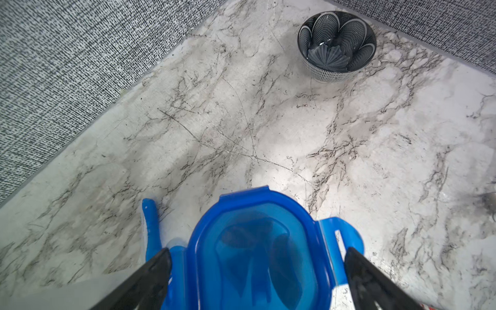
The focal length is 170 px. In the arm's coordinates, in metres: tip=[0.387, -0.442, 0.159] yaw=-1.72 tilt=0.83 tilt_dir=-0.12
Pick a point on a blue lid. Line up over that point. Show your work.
Blue lid: at (264, 277)
Spot straight below the gripper: (254, 252)
Gap right in the image ≈ 0.006 m
Gap up in the image ≈ -0.013 m
Image right, in the arm's axes = (cos(yaw), sin(yaw)) = (cos(-1.72), sin(-1.72)) = (-0.149, -0.989)
Image up, in the arm's axes = (-sin(yaw), cos(yaw)) = (0.989, -0.149)
Move = gap right × image right + gap up × image up = 0.006 × (-0.149, -0.989) + (-0.013) × (0.989, -0.149) = (-0.014, -0.004) m
Goal = tip + move = (0.387, -0.442) + (-0.014, -0.004) = (0.373, -0.446) m
Distance to move = √((-0.014)² + (-0.004)²) = 0.015 m
Lined up before moving (within 0.02 m)? 0.015 < 0.02, so yes
